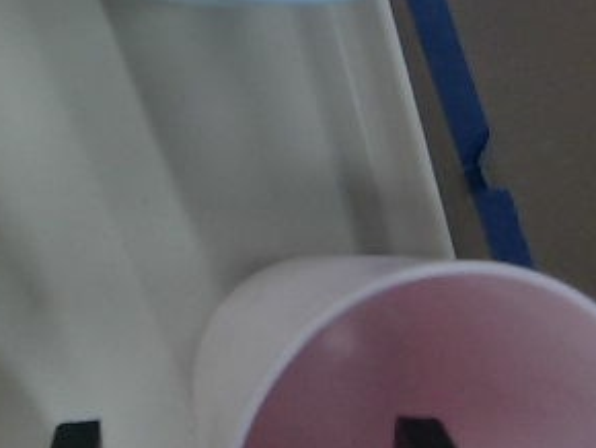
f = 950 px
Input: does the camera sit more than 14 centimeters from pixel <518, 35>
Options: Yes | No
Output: Yes
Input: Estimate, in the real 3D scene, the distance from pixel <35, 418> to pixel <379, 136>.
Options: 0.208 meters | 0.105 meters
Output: 0.105 meters
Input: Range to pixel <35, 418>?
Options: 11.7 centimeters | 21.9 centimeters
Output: 21.9 centimeters
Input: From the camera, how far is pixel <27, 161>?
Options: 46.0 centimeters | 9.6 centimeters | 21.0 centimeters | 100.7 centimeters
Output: 21.0 centimeters
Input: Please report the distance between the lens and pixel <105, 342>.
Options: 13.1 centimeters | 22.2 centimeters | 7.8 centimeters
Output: 22.2 centimeters
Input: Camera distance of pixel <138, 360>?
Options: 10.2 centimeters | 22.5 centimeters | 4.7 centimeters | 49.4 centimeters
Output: 22.5 centimeters
